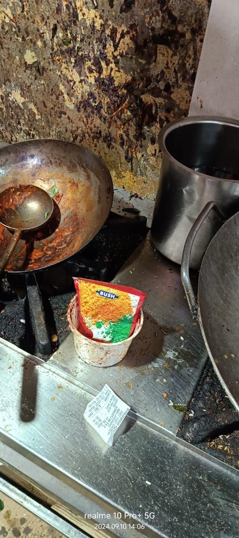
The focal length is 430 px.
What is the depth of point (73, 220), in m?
0.901
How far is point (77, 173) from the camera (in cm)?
93.0
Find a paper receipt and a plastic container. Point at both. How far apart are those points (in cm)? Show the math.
Paper receipt: pixel (106, 413), depth ≈ 67.3 cm
Plastic container: pixel (98, 347), depth ≈ 67.3 cm
Offset in the image plane ≈ 10.3 cm
Depth offset = 67.3 - 67.3 = 0.0 cm
Straight-line distance = √(offset in the image plane² + depth offset²) = √(10.3² + 0.0²) = 10.3 cm
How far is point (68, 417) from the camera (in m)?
0.674
